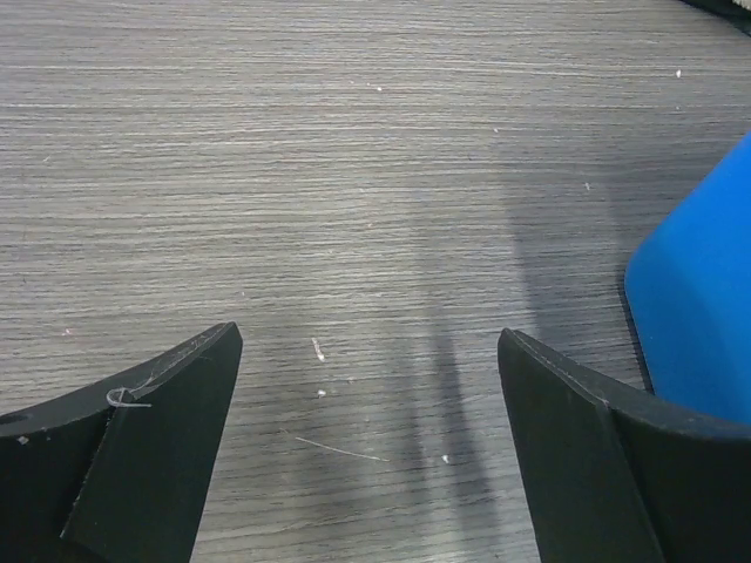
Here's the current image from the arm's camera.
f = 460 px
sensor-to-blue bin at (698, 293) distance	15.8 cm
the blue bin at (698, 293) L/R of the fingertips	right
